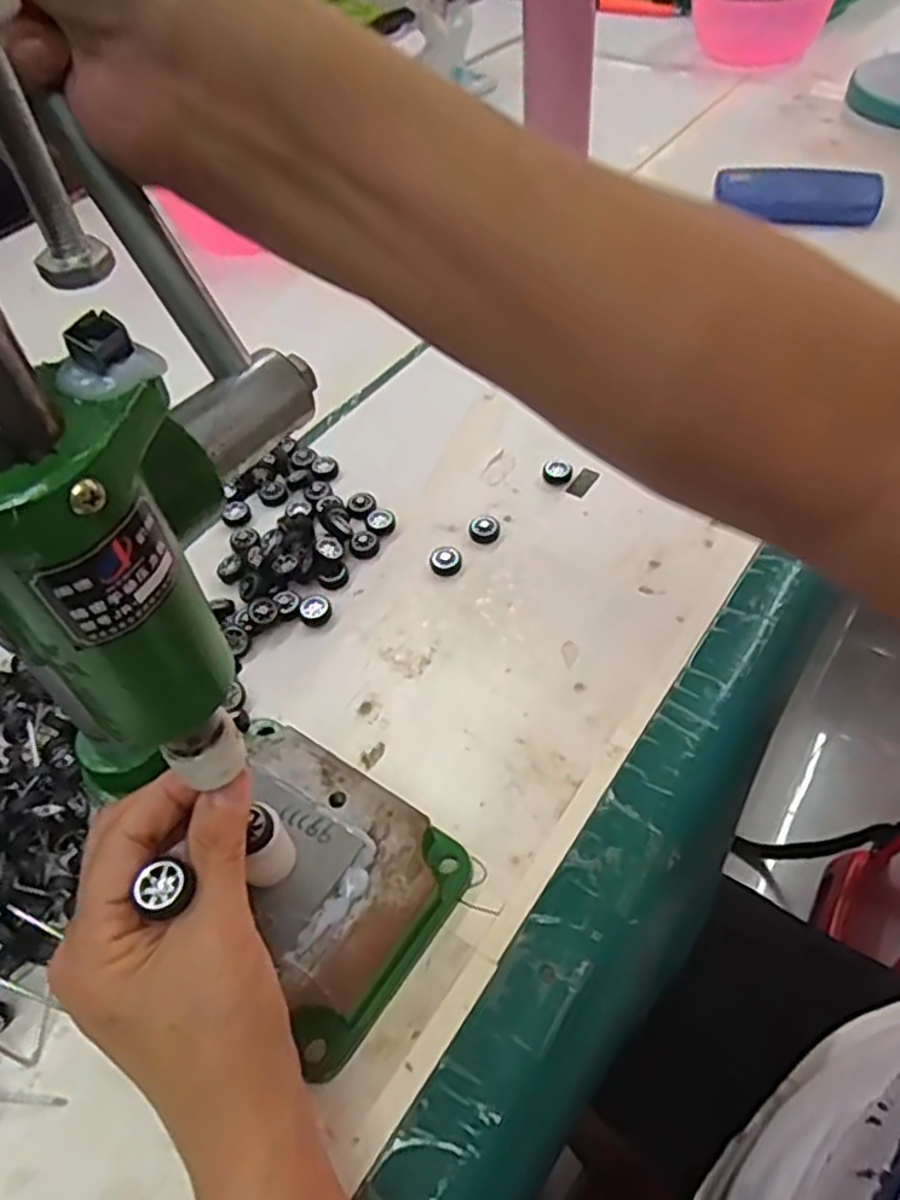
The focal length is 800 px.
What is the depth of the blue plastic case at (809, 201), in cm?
76.1
